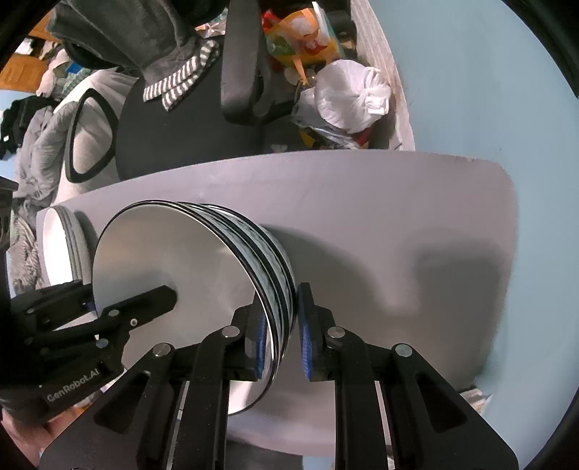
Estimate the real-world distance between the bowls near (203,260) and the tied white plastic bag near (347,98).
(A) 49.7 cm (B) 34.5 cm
(A)
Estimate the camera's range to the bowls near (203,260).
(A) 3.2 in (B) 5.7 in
(B)
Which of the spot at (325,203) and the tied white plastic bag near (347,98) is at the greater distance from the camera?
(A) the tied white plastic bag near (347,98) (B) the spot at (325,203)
(A)
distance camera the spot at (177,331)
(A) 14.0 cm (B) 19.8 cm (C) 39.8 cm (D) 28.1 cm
(A)
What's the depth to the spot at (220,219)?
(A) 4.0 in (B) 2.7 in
(A)
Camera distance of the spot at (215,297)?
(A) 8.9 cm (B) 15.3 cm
(B)
